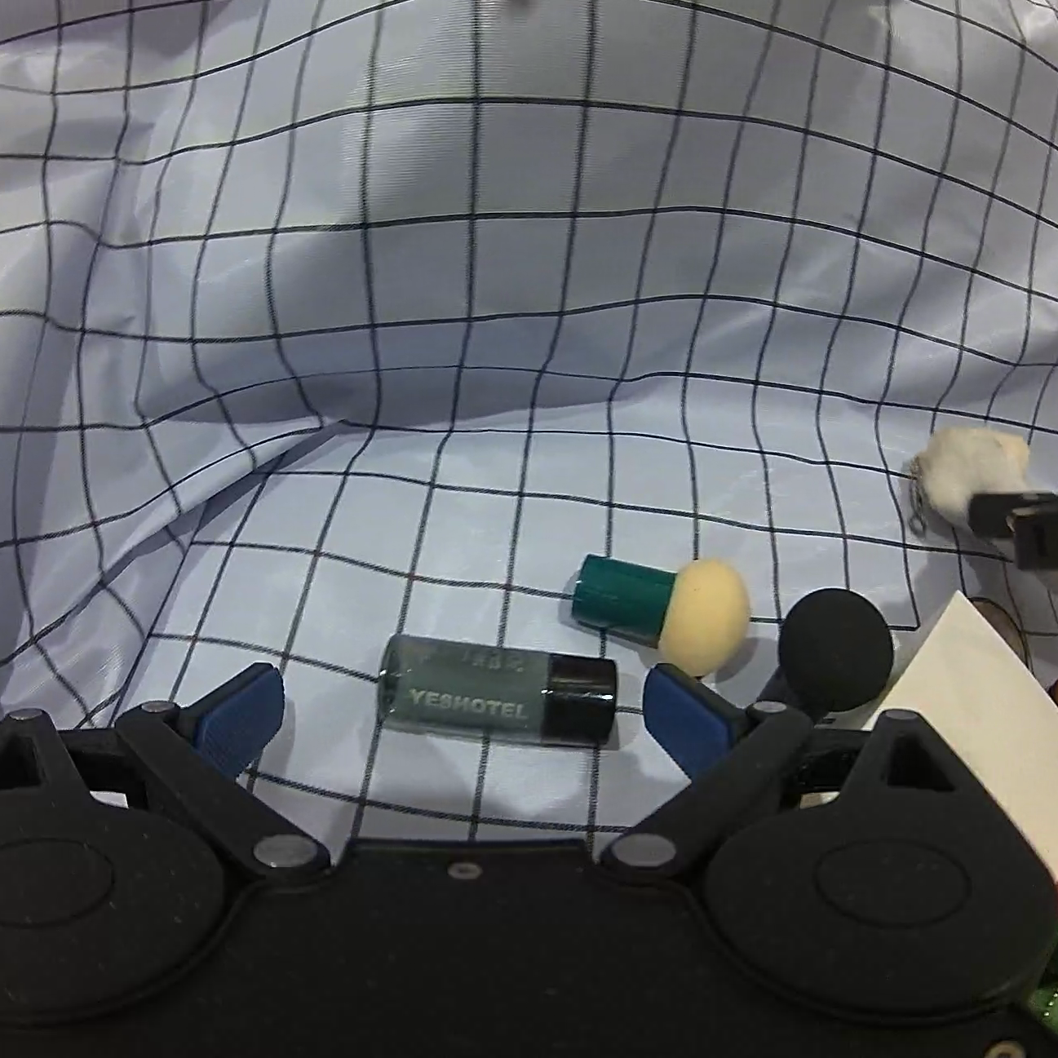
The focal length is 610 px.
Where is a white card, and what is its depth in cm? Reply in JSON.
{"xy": [976, 716], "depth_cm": 12.1}
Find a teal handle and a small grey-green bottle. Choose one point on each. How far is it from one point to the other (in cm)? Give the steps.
Teal handle: pixel (662, 608), depth ≈ 18.3 cm
Small grey-green bottle: pixel (499, 700), depth ≈ 16.9 cm
Gap in the image plane ≈ 5.7 cm
Depth gap = 18.3 − 16.9 = 1.4 cm
Distance = √(gap in the image plane² + depth gap²) = √(5.7² + 1.4²) = 5.9 cm
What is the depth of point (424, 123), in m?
0.16
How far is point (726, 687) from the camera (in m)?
0.19
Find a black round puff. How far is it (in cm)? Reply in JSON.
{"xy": [835, 647], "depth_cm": 14.6}
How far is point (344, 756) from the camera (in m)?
0.18
